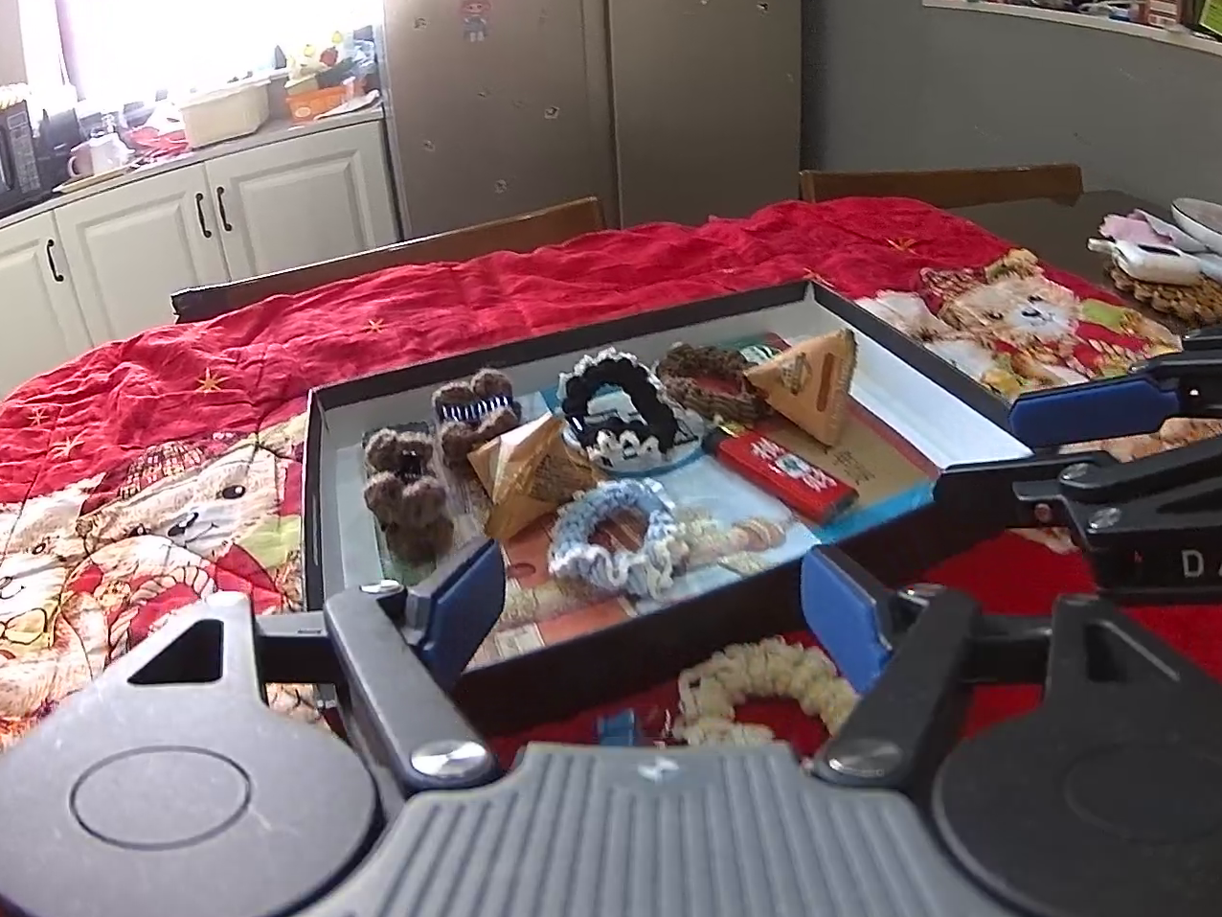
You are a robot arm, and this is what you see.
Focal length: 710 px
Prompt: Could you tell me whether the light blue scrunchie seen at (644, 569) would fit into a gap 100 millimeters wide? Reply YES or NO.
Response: YES

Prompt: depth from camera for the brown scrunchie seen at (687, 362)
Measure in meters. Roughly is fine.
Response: 0.41

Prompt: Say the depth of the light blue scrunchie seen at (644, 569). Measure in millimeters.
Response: 266

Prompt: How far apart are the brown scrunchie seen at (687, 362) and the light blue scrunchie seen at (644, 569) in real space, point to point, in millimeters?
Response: 166

